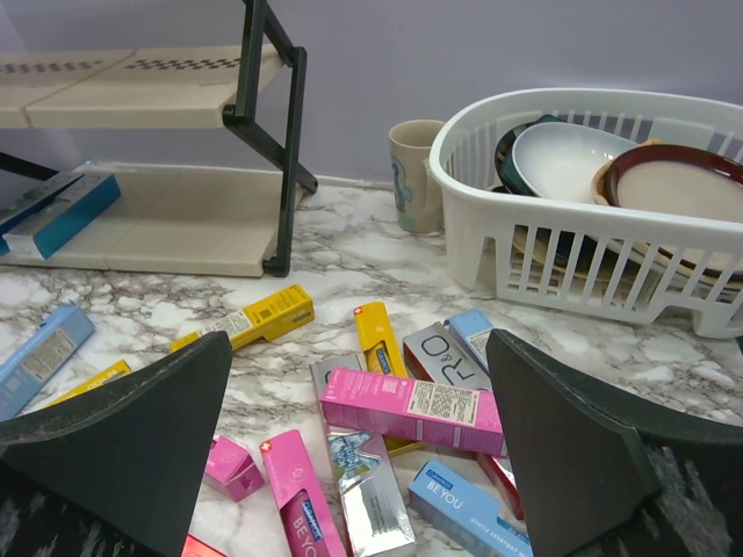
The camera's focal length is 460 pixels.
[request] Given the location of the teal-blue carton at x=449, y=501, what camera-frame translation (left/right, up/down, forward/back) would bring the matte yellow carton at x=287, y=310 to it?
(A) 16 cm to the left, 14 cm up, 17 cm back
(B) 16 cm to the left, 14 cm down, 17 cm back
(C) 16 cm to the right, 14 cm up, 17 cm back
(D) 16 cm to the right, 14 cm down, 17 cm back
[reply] (D) 16 cm to the right, 14 cm down, 17 cm back
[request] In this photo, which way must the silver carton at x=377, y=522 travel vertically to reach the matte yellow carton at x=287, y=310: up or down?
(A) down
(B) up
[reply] (B) up
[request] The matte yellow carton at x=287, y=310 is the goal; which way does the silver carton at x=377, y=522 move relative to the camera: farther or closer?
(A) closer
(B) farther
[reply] (B) farther
